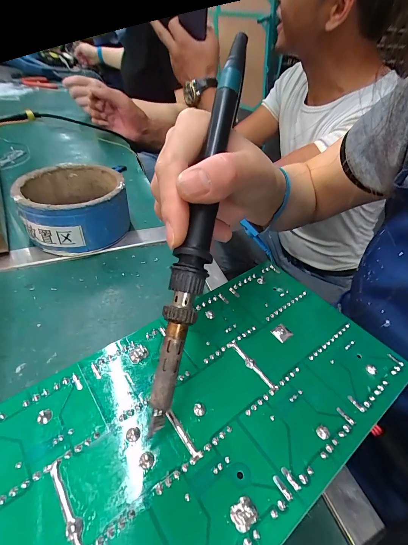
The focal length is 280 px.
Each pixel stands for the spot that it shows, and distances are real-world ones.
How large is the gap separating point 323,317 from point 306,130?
564 mm

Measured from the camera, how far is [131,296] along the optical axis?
0.954ft

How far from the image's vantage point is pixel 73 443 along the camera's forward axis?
5.78 inches

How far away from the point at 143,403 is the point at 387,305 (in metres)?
0.202

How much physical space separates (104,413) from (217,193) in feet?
0.454

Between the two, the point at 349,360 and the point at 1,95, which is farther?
the point at 1,95

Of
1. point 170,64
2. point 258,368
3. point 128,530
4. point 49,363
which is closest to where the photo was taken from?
point 128,530

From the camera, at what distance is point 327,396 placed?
173 millimetres

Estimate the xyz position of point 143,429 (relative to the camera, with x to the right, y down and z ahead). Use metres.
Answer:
(-0.033, 0.087, 0.153)

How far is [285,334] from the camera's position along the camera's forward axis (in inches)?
8.03

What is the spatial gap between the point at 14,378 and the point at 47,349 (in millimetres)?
31

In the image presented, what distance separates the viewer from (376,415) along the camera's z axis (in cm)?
16.4

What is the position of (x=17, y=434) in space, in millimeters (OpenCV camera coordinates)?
(-100, 87, 148)

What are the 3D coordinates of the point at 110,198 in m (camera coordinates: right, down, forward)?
(-0.103, -0.081, 0.306)

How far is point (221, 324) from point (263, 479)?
96 mm

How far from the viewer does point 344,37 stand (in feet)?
1.609

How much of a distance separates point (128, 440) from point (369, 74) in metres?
0.713

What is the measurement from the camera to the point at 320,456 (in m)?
0.148

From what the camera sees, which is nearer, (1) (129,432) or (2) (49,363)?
(1) (129,432)

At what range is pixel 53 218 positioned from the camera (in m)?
0.286

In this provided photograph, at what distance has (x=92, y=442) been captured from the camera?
0.484ft

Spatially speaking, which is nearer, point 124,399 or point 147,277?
point 124,399

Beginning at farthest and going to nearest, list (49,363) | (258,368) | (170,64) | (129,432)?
(170,64) > (49,363) > (258,368) > (129,432)
